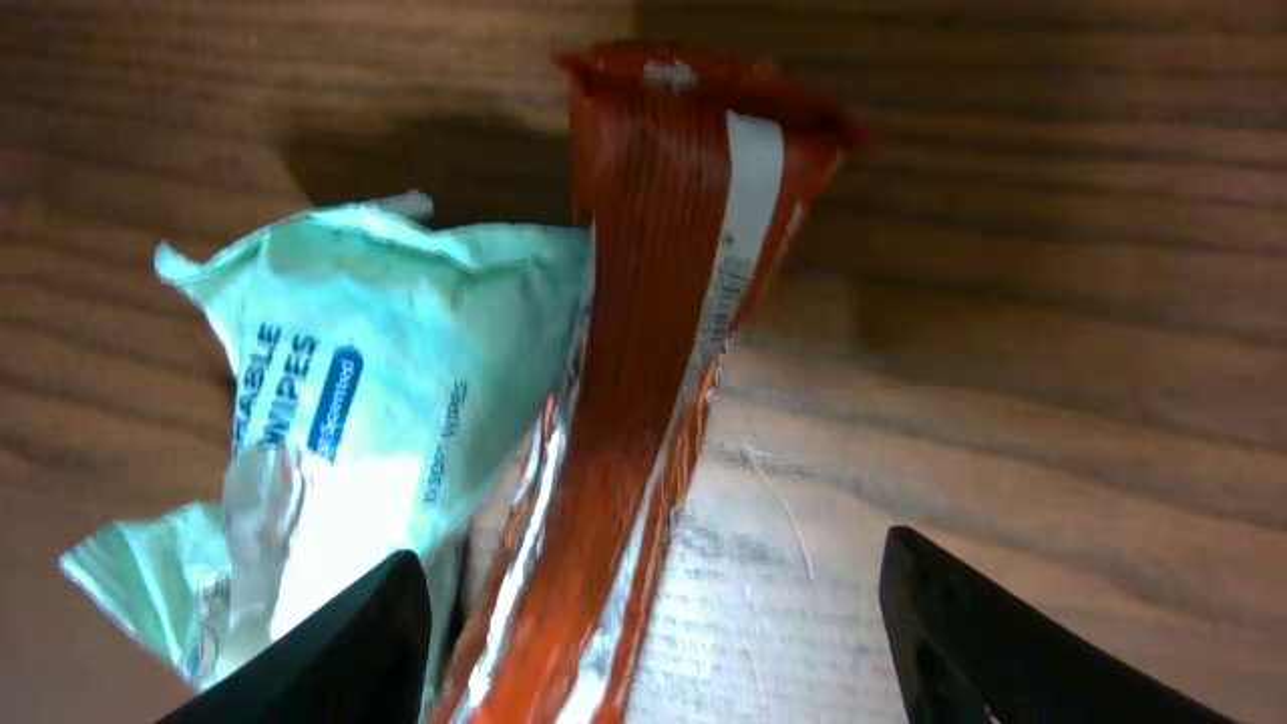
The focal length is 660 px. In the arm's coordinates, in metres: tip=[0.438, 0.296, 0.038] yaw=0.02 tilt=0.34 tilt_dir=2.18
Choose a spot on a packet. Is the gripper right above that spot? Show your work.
Packet: pixel (708, 143)
Spot straight below the gripper: (659, 539)
Error right in the picture: about 0.007 m
Error up in the picture: about 0.065 m
Picture right, in the arm's axes = (cos(yaw), sin(yaw)) = (cos(0.02), sin(0.02)) = (1.000, 0.020)
Picture up, in the arm's axes = (-sin(yaw), cos(yaw)) = (-0.020, 1.000)
Move = error right * picture right + error up * picture up = 0.007 * (1.000, 0.020) + 0.065 * (-0.020, 1.000) = (0.006, 0.065) m
Goal = tip + move = (0.438, 0.296) + (0.006, 0.065) = (0.444, 0.361) m
Length of the move = sqrt(0.006^2 + 0.065^2) = 0.065 m
Lined up (within 0.02 m)? 0.065 >= 0.02, so no
